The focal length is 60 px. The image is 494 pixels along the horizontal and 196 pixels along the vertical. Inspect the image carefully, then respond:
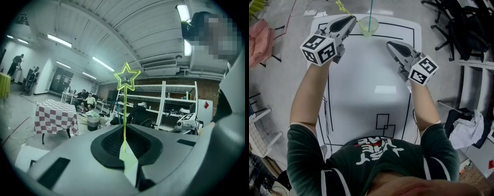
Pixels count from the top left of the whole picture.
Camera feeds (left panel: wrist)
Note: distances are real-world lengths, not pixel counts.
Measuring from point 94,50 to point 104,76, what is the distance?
103.51 inches

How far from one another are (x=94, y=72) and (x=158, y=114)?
16.977 ft

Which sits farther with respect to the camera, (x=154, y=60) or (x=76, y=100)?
(x=76, y=100)

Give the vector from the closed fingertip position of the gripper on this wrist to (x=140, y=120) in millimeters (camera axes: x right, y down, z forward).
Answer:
(486, 631, 1450)

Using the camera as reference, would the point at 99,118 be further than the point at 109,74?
No

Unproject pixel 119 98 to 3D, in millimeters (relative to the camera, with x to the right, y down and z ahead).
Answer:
(-194, 84, 3191)

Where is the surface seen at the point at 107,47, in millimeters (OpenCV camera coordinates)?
(-628, -1974, 1851)

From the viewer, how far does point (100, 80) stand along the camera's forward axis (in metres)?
5.49

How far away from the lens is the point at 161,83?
2292 millimetres

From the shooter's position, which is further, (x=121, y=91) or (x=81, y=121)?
(x=121, y=91)

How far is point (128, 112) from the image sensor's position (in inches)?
104.94

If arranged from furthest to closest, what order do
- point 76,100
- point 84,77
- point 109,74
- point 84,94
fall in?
point 84,77 → point 109,74 → point 84,94 → point 76,100

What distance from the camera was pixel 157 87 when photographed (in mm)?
1968

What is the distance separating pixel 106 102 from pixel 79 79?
3.84 meters

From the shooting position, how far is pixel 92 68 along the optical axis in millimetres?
3773

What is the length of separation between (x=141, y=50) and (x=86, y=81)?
5571 millimetres

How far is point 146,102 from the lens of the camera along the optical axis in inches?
96.97

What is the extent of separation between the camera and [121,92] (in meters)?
3.10

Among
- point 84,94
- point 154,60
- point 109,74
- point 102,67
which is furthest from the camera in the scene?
point 109,74

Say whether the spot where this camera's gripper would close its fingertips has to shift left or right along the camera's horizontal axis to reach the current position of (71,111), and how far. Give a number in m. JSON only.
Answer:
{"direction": "left", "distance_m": 0.854}

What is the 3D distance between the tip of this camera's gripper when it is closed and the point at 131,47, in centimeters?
240.6

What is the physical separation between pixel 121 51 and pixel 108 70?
1855 millimetres

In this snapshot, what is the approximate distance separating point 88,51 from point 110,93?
9.380 feet

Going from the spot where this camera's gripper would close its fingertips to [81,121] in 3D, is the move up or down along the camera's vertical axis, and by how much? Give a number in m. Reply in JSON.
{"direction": "down", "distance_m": 0.754}

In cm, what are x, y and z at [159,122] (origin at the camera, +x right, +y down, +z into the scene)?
(107.2, 75.6, 148.6)

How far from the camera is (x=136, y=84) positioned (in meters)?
2.64

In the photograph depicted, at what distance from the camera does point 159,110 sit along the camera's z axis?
1.55m
